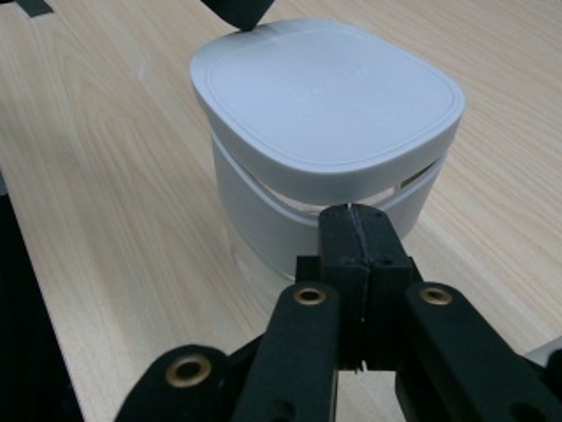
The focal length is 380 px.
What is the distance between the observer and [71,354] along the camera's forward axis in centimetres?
18.6

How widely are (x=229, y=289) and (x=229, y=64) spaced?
4.53 inches

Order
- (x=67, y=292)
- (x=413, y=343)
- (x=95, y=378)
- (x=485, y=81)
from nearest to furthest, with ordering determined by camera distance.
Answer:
(x=413, y=343) → (x=95, y=378) → (x=67, y=292) → (x=485, y=81)

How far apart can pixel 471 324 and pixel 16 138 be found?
303mm

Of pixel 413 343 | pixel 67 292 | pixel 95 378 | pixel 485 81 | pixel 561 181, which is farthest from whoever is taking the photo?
pixel 485 81

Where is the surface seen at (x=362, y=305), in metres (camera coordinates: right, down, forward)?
(0.016, 0.019, 0.075)

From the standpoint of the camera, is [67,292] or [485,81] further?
[485,81]

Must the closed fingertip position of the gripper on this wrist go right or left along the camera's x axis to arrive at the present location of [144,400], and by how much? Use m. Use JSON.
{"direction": "left", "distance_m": 0.036}

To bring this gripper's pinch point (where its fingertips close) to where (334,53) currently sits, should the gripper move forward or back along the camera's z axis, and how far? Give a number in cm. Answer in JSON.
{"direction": "forward", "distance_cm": 3.4}

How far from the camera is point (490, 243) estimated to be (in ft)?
0.73

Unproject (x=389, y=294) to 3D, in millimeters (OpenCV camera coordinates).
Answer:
(21, 16, 72)

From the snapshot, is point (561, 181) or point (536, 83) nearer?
point (561, 181)

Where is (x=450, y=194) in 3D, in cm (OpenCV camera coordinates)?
(11.4, -1.1, 24.6)

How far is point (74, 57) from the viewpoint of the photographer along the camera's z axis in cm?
32.8

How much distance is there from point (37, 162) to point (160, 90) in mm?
100

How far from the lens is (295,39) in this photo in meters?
0.15

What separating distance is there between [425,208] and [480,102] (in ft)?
0.44

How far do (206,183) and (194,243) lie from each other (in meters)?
0.04

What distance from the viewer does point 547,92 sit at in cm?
31.9

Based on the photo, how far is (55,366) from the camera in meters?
0.26

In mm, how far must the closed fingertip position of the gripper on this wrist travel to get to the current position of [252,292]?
106

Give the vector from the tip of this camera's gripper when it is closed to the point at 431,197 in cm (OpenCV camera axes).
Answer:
(8.0, -1.5, 13.3)

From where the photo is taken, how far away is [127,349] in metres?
0.19

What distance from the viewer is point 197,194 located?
0.24m

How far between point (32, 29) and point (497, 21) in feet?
1.49

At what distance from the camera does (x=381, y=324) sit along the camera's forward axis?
7.3cm

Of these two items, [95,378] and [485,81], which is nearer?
[95,378]
